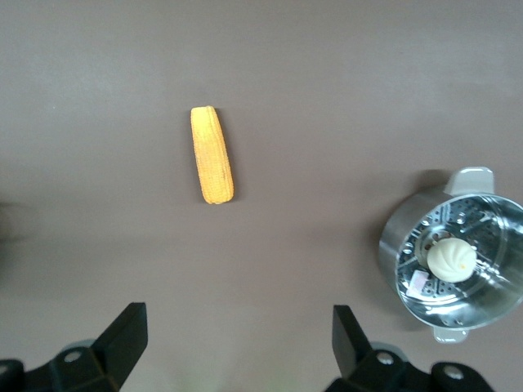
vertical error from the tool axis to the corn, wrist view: 2.8 in up
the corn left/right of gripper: Left
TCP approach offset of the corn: 13.1 in
